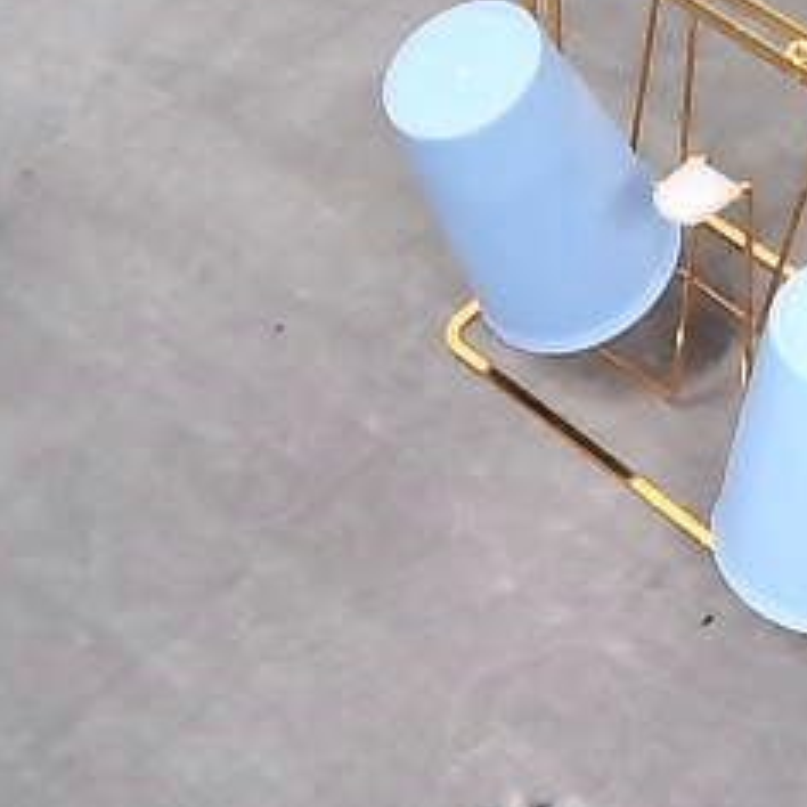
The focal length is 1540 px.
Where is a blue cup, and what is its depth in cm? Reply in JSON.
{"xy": [531, 179], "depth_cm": 46.3}
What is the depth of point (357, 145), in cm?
67.5
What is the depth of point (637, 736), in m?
0.526
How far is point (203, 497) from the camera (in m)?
0.577
